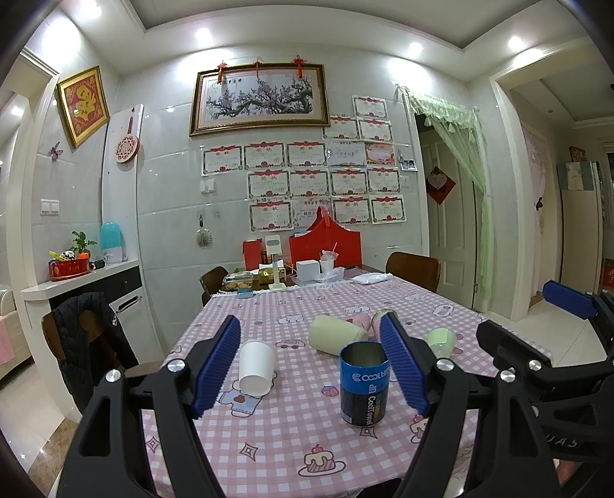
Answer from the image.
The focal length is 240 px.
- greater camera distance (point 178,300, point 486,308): point 486,308
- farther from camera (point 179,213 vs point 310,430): point 179,213
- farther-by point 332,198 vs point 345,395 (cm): 126
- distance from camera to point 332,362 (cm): 43
